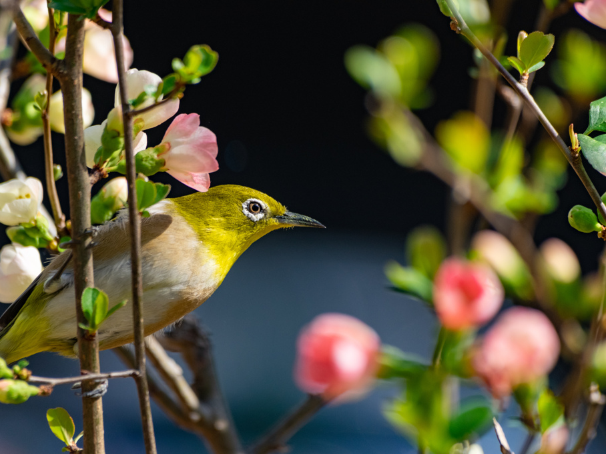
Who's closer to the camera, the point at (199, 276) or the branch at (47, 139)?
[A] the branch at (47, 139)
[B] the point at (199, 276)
A
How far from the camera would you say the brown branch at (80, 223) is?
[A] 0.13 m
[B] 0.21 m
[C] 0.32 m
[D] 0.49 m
B
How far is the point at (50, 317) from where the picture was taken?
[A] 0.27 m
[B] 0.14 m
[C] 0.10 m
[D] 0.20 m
A
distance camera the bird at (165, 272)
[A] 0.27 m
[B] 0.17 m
A
